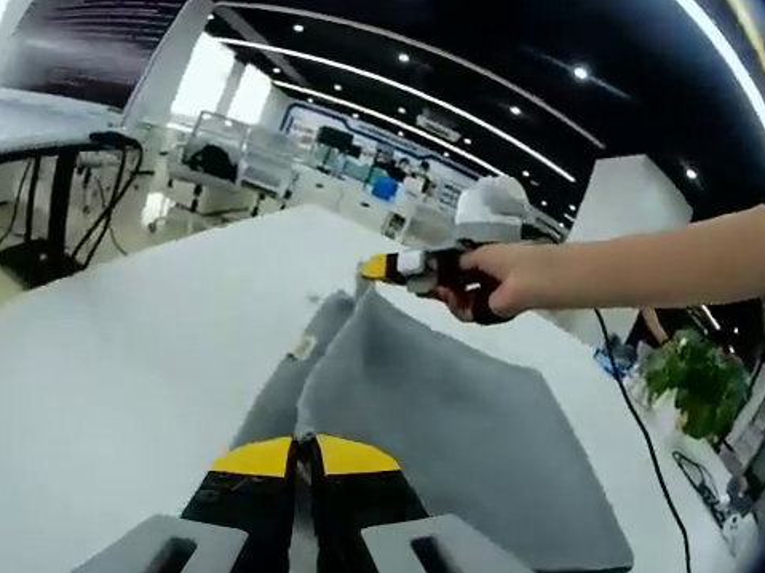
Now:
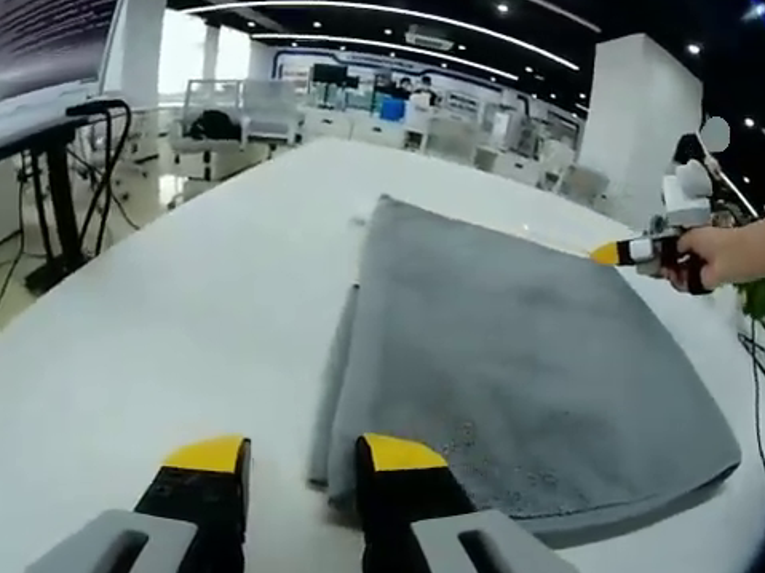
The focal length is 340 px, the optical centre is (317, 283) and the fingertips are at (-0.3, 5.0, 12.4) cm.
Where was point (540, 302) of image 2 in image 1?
[459, 396]
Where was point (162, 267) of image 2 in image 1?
[139, 297]
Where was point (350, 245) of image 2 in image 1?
[300, 317]
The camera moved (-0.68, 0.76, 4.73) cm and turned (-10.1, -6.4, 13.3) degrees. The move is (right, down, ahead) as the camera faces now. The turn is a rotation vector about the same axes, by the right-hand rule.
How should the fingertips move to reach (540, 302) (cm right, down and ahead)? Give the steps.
Same point in image 1: (459, 396)
Lens distortion: too large to triangulate
Estimated depth ≈ 24.9 cm
Right of the camera ≈ 19.5 cm
Down from the camera ≈ 1.7 cm
Offset = (right, down, depth) - fingertips = (19.5, 1.7, 24.9) - (-0.3, 5.0, 12.4) = (19.8, -3.3, 12.5) cm
Would closing now pinch that exact spot? no
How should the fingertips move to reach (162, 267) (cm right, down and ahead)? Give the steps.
Same point in image 1: (139, 297)
Lens distortion: too large to triangulate
Estimated depth ≈ 23.7 cm
Right of the camera ≈ -11.7 cm
Down from the camera ≈ -1.2 cm
Offset = (right, down, depth) - fingertips = (-11.7, -1.2, 23.7) - (-0.3, 5.0, 12.4) = (-11.4, -6.2, 11.3) cm
Would closing now pinch that exact spot? no
